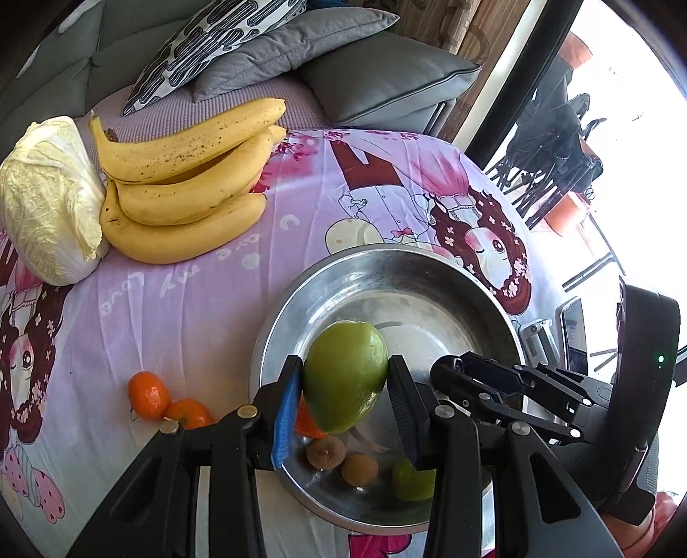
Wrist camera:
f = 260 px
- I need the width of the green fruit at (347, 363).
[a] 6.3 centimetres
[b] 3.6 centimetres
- b
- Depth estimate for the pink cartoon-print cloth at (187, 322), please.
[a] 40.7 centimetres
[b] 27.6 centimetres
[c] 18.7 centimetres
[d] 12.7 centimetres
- c
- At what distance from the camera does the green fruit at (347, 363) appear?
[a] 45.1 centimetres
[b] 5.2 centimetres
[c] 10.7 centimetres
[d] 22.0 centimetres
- c
